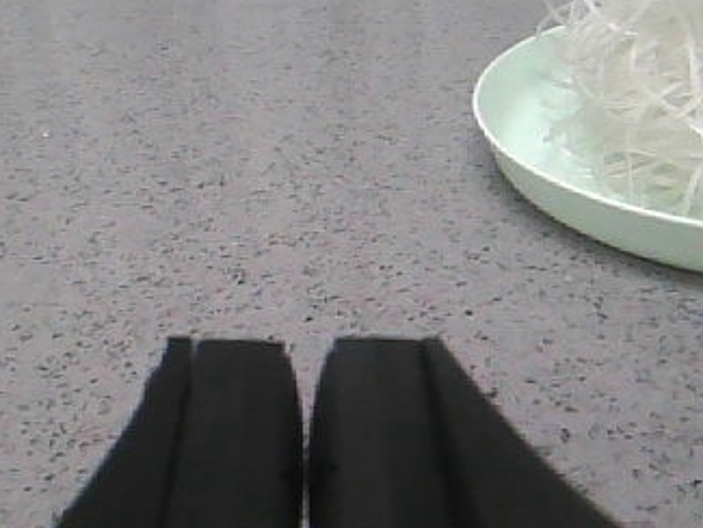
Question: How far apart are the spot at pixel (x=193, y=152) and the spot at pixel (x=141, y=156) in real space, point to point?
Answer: 0.019 meters

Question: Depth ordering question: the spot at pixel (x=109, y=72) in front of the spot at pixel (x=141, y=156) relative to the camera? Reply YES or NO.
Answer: NO

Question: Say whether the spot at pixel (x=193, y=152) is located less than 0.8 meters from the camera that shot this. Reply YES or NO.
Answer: YES

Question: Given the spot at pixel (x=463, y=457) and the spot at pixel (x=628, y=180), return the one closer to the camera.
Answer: The spot at pixel (x=463, y=457)

